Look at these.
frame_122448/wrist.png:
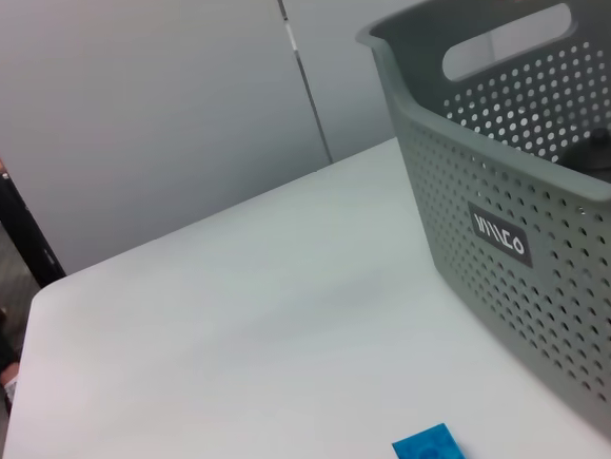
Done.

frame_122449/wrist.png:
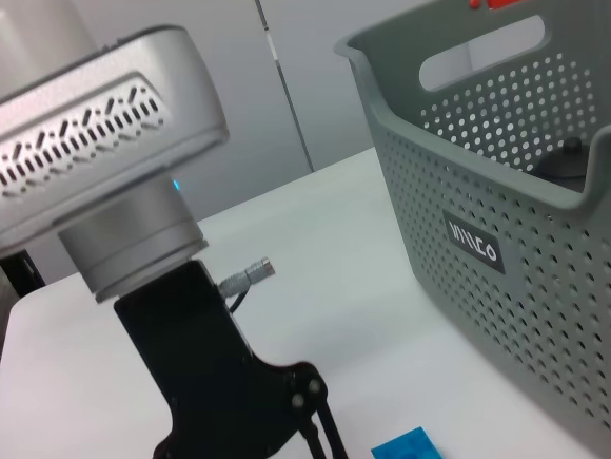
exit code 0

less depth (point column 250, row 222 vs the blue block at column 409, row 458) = blue block at column 409, row 458
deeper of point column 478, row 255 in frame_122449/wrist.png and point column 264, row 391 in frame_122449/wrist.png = point column 478, row 255 in frame_122449/wrist.png
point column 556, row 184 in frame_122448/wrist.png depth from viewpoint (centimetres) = 24.3
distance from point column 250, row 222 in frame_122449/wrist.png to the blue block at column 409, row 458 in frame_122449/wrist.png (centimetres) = 38.7
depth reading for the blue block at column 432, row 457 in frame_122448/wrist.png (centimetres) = 33.3
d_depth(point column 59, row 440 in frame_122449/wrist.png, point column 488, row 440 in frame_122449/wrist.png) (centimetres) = 11.8
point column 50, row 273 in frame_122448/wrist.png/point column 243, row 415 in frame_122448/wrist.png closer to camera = point column 243, row 415 in frame_122448/wrist.png
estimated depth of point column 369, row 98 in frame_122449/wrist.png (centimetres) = 37.9
